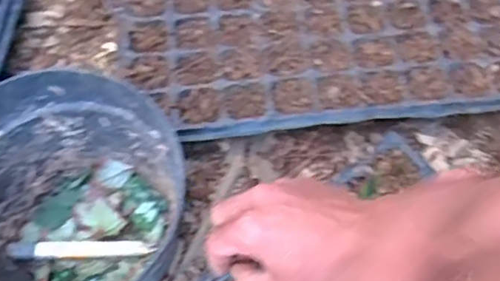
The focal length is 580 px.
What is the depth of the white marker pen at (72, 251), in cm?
58.1
